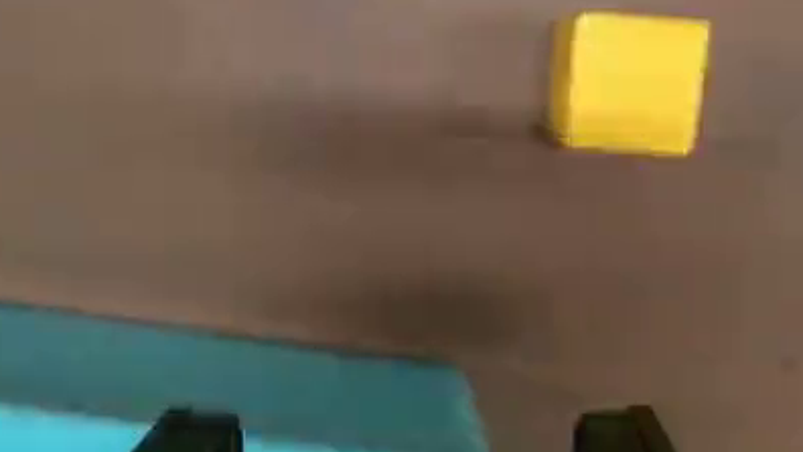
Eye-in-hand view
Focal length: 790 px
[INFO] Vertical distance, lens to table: 13 in
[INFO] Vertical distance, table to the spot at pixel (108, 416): 4 in
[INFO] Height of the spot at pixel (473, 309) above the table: 0 in
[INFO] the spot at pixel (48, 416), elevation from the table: 4 in
